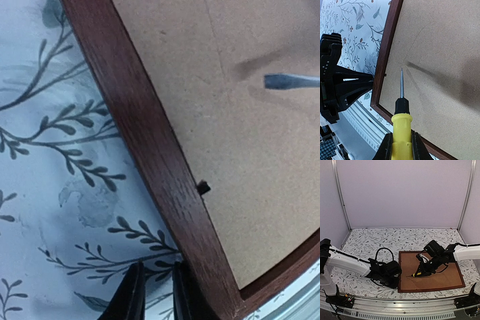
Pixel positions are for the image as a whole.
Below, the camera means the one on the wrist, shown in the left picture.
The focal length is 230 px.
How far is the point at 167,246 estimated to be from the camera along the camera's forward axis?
9.7cm

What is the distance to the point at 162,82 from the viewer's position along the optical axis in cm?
7.7

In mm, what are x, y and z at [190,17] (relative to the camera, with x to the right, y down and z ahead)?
(12, -54, 76)

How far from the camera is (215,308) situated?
0.299ft

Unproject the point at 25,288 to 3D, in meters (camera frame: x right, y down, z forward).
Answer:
(-0.063, 0.061, 0.084)

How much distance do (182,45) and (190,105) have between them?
0.075ft

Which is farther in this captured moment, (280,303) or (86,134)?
(280,303)

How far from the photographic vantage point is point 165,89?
0.078 metres

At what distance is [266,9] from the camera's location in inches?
3.27

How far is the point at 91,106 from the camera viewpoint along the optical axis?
8.1 centimetres

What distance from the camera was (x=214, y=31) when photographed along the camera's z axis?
0.259 feet

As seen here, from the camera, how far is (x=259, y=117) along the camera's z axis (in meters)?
0.089

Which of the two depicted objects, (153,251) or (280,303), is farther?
(280,303)

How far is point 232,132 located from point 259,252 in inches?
2.39

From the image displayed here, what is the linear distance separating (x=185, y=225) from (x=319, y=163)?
81mm

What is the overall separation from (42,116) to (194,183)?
0.062 meters

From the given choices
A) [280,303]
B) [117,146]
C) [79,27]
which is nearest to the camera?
[79,27]
